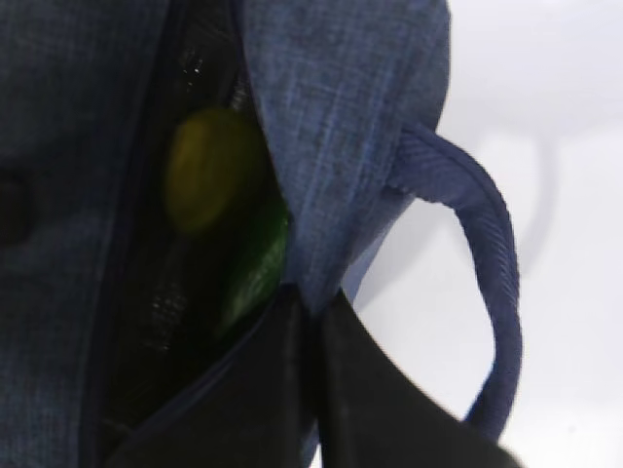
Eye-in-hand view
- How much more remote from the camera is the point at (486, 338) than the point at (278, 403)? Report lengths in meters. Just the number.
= 0.234
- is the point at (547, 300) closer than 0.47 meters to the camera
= Yes
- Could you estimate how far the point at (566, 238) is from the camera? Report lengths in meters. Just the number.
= 0.305
